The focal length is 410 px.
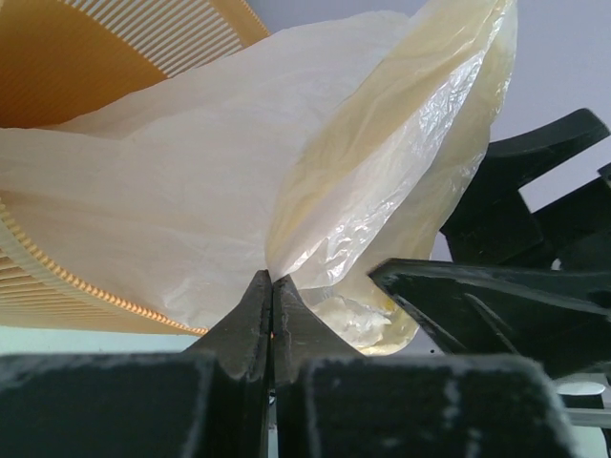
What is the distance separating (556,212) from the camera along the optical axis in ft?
0.791

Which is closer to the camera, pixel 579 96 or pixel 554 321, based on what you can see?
pixel 554 321

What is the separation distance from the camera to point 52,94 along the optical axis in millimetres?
369

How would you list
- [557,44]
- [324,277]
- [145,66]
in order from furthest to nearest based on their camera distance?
[557,44]
[145,66]
[324,277]

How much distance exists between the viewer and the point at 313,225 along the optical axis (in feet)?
0.495

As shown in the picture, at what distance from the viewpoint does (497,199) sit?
253mm

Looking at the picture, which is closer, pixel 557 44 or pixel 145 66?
pixel 145 66

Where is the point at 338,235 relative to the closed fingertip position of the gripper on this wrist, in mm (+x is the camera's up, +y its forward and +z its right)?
(16, 7, 24)

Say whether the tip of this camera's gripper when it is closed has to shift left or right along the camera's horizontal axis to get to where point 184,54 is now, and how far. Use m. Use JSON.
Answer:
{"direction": "left", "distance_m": 0.094}

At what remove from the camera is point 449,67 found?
16.7 cm

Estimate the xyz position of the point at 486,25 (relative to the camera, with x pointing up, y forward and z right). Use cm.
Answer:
(8.1, 16.7, 7.1)

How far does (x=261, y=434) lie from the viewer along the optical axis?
0.063 meters

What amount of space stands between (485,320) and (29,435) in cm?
18.6

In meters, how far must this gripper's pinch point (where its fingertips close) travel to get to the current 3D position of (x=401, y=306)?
0.066

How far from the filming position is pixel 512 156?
0.760 ft

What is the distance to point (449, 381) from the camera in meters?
0.033

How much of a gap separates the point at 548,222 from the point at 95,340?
1.516 ft

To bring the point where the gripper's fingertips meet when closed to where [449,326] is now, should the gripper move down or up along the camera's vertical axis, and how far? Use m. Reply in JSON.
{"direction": "down", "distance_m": 0.026}

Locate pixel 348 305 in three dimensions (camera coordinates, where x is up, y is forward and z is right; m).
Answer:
(-0.034, 0.183, 0.019)

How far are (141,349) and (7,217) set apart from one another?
16.43 inches

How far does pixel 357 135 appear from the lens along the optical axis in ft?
0.540

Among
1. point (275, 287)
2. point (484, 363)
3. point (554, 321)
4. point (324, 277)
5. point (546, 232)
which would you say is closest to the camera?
point (484, 363)

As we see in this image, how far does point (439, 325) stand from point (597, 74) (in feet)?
2.243

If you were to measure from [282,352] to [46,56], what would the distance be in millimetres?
367

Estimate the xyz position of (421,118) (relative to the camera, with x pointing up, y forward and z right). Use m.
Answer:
(0.043, 0.165, 0.045)

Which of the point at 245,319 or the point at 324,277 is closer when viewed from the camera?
the point at 245,319

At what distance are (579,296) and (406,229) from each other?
0.234 feet
